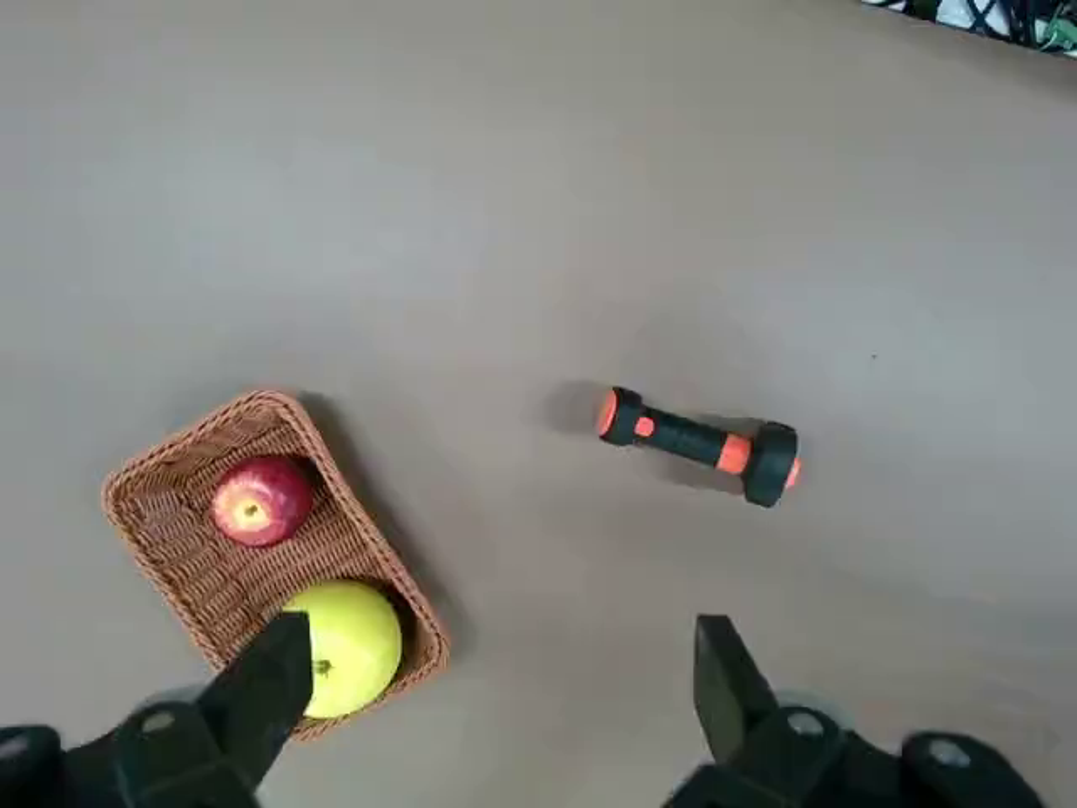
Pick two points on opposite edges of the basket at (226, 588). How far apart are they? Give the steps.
Real size ≈ 19.4 cm
Opposite edges: (186, 629), (365, 513)
Size in pixels = √((365 - 186)² + (629 - 513)²) = 213 px
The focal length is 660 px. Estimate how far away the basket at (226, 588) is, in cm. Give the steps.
Depth = focal length · real size / size in pixels = 660 · 19.4 / 213 = 60.1 cm
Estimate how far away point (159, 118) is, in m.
0.567
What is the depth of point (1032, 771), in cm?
67.9
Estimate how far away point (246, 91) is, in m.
0.566
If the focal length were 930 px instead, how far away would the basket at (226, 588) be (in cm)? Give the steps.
Depth = focal length · real size / size in pixels = 930 · 19.4 / 213 = 84.7 cm
